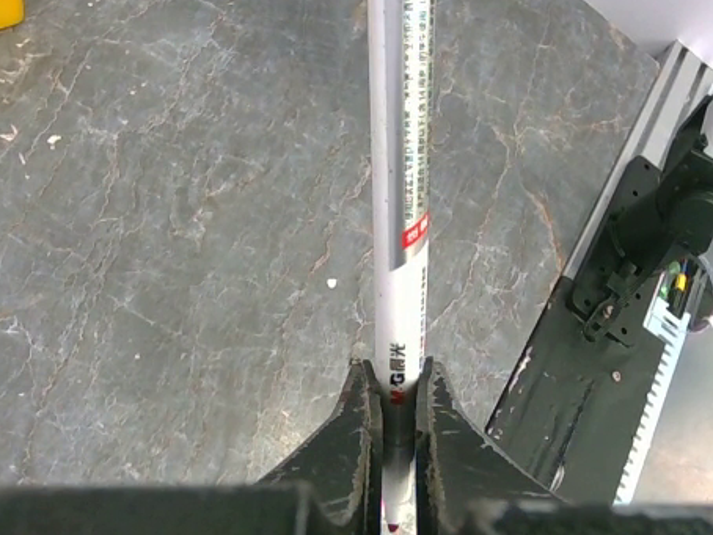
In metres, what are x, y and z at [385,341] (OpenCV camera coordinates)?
(0.006, 0.015, 0.123)

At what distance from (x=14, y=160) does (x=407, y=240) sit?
1.230 feet

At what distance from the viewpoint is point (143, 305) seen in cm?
39.6

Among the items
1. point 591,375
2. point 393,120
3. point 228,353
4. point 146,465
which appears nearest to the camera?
point 393,120

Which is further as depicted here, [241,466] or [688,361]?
[688,361]

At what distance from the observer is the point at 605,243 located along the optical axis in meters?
0.522

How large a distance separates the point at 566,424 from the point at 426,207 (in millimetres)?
392

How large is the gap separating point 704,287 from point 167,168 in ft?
1.569

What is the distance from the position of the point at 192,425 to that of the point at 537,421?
0.806ft

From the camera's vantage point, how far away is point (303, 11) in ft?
1.744

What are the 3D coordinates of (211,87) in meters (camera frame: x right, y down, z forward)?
(-0.107, -0.133, 0.474)

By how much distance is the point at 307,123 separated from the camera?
0.488 metres

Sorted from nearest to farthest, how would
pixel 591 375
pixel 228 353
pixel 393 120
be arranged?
pixel 393 120
pixel 228 353
pixel 591 375

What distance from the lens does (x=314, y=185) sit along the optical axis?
0.468m

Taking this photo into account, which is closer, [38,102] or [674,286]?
[38,102]

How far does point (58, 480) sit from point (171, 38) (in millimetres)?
319

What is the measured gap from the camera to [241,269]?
0.425 metres

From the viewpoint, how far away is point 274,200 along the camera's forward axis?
0.454m

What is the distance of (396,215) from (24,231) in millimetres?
350

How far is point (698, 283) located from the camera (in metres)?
0.553

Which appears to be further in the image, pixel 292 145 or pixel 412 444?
pixel 292 145

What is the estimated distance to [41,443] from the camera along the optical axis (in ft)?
1.147

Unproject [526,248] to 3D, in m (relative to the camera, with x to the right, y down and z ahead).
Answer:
(0.143, -0.016, 0.509)
